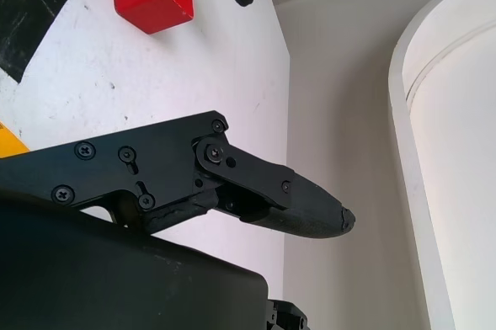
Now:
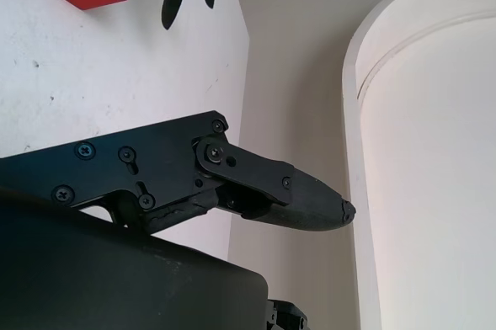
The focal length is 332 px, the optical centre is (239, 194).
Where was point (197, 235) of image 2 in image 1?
[253, 250]
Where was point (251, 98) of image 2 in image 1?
[295, 112]
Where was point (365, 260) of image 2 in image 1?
[431, 274]
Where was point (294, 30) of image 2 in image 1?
[335, 42]
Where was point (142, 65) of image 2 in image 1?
[200, 83]
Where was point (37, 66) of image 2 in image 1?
[113, 87]
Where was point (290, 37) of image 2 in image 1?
[331, 49]
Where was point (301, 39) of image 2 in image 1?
[342, 49]
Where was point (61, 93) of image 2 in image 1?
[133, 112]
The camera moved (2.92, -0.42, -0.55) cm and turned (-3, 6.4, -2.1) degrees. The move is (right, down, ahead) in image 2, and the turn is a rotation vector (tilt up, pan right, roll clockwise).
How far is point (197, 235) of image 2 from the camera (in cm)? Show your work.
In image 1: (253, 250)
Lens distortion: small
Corrected for the turn = (253, 250) rotated by (3, -6.4, 2.1) degrees = (214, 232)
Shift in x = 214 - 197 = 17 px
Pixels from centre = 214 - 239 = -25 px
Depth = (focal length × move right - pixels from centre × move ahead) / shift = (332 × 2.92 - (-25) × (-0.55)) / 17 = (969.44 - 13.75) / 17 = 955.69 / 17 = 56.2 cm
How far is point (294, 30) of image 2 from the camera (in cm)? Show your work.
In image 1: (335, 42)
Lens distortion: small
Corrected for the turn = (335, 42) rotated by (3, -6.4, 2.1) degrees = (304, 28)
Shift in x = 304 - 294 = 10 px
Pixels from centre = 304 - 239 = 65 px
Depth = (focal length × move right - pixels from centre × move ahead) / shift = (332 × 2.92 - 65 × (-0.55)) / 10 = (969.44 - (-35.75)) / 10 = 1005.19 / 10 = 100.5 cm
